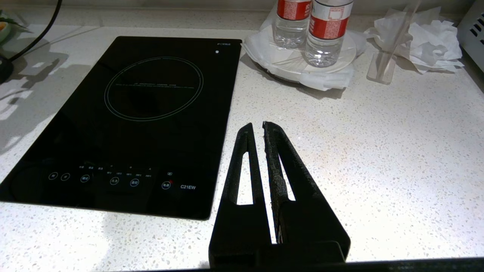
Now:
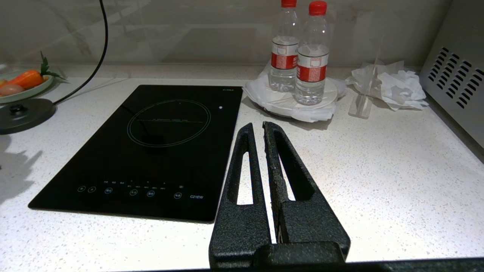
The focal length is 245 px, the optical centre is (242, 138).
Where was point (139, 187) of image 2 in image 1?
[121, 174]
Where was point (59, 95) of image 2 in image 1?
[17, 49]
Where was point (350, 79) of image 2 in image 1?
[371, 30]
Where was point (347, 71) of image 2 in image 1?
[368, 20]
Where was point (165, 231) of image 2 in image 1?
[152, 229]
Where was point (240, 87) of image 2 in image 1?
[239, 42]
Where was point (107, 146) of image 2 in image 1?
[81, 119]
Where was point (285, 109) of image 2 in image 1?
[292, 73]
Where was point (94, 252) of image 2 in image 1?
[72, 256]
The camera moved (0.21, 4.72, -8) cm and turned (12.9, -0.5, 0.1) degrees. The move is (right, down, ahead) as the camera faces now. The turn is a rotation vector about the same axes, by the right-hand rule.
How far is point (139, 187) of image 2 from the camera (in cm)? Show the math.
Match in image 1: (121, 174)
Lens distortion: small
Without the rotation = (121, 174) rotated by (-12.9, 0.5, -0.1) degrees = (116, 233)
Disparity in y = 233 - 187 = 46 px
Pixels from centre = 233 - 138 = 95 px
Depth = (focal length * move down - pixels from centre * move ahead) / disparity = (245 * 4.72 - 95 * (-8)) / 46 = (1156.4 - (-760)) / 46 = 1916.4 / 46 = 41.7 cm
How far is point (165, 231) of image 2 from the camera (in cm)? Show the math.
Match in image 1: (152, 229)
Lens distortion: small
Without the rotation = (152, 229) rotated by (-12.9, 0.5, -0.1) degrees = (144, 299)
Disparity in y = 299 - 231 = 68 px
Pixels from centre = 299 - 138 = 161 px
Depth = (focal length * move down - pixels from centre * move ahead) / disparity = (245 * 4.72 - 161 * (-8)) / 68 = (1156.4 - (-1288)) / 68 = 2444.4 / 68 = 35.9 cm
